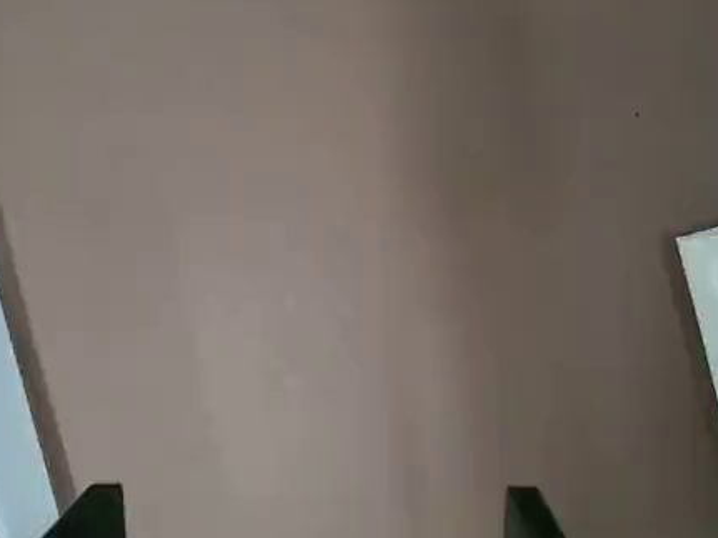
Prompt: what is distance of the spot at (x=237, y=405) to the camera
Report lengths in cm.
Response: 60.3 cm

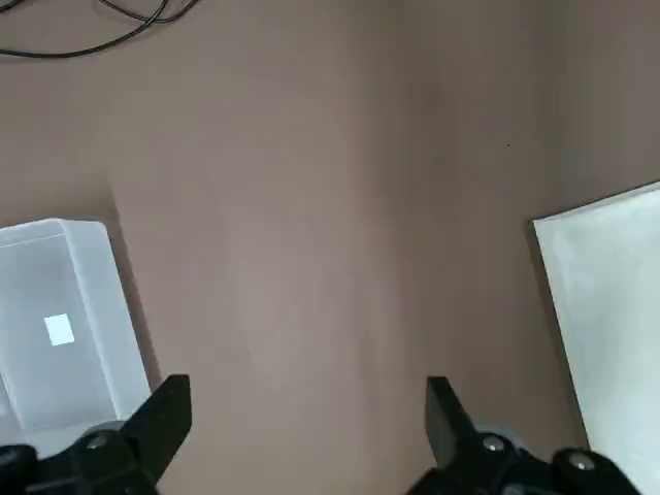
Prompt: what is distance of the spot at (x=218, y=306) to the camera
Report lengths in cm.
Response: 60.6 cm

